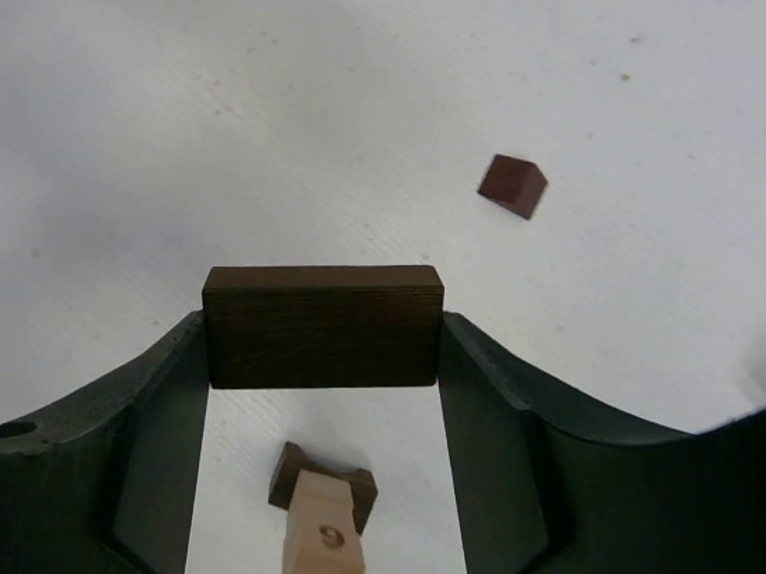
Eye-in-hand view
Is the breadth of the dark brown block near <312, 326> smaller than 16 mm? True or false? false
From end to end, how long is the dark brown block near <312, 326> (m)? roughly 0.057 m
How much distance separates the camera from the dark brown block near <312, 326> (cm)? roughly 13.5 cm
